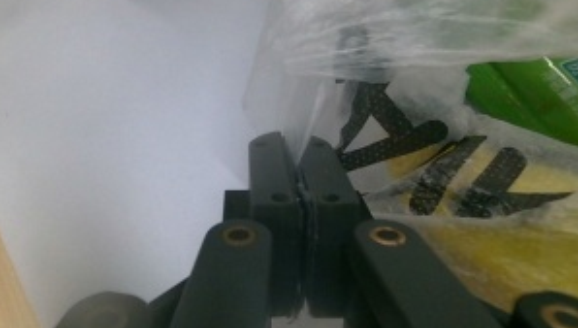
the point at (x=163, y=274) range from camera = 13.3 centimetres
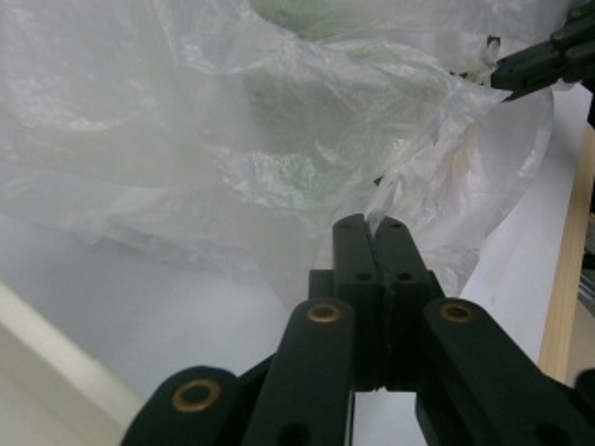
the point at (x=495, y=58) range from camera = 25.2 centimetres
